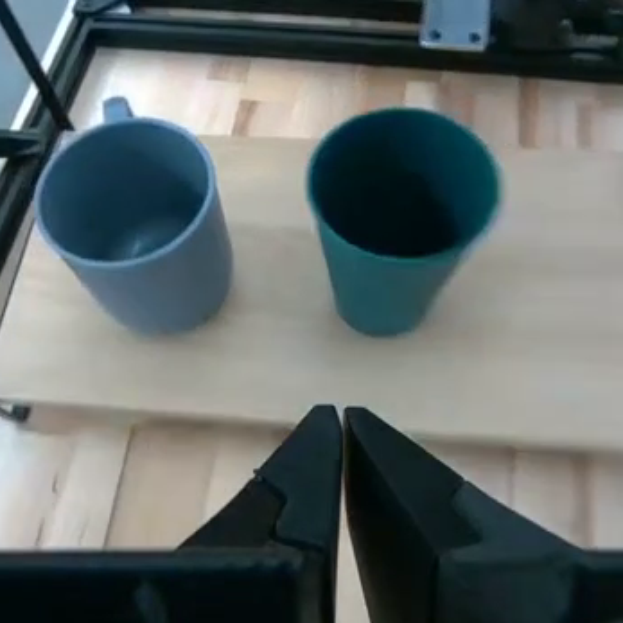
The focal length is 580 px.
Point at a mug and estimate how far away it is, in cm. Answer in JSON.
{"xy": [140, 223], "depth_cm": 34.4}
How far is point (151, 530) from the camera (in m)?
0.34
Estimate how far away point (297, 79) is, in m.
0.48
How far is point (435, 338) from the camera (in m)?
0.33
